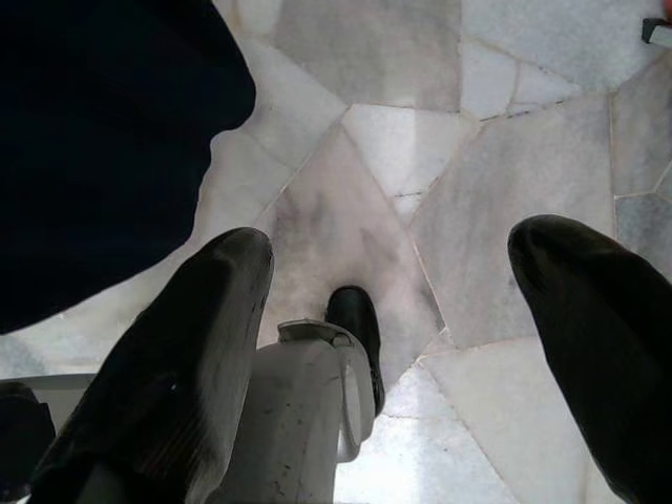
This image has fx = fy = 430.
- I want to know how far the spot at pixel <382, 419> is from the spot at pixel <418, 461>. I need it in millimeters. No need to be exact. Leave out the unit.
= 81
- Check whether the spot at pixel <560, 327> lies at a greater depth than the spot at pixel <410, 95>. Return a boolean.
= false
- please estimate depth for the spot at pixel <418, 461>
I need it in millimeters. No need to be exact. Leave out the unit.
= 622
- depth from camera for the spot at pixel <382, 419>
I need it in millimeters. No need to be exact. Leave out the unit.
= 624
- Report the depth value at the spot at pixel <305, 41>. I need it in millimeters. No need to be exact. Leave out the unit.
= 619
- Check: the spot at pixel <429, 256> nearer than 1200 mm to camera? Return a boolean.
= true
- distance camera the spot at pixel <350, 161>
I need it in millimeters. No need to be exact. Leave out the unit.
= 615
